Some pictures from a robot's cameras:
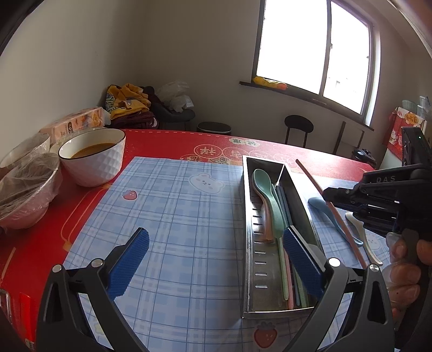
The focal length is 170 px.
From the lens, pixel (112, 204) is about 0.226 m away.
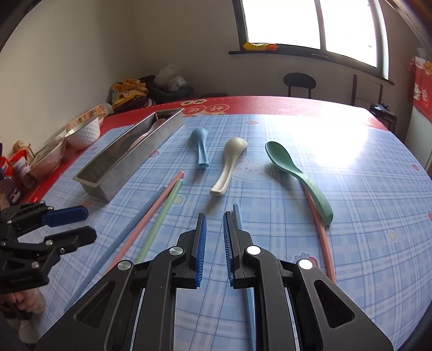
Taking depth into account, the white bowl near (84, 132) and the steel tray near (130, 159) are 0.332 m apart.
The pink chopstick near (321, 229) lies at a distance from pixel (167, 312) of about 0.156 m.
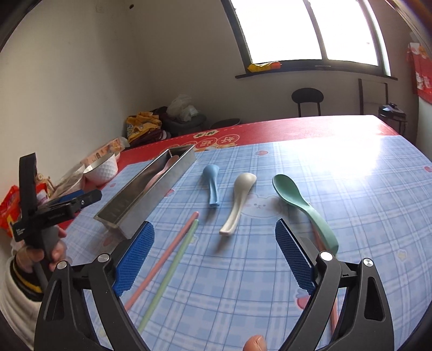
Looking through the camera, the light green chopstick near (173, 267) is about 0.180 m away.
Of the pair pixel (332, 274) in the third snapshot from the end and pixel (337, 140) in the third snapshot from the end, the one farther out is pixel (337, 140) in the third snapshot from the end.
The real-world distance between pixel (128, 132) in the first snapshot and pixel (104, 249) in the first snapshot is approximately 0.438 m.
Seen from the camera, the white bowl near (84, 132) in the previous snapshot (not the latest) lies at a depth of 0.399 m.
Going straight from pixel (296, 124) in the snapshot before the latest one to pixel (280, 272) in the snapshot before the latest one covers 0.347 m.
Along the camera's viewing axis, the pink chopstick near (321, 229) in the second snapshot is 0.137 m out.
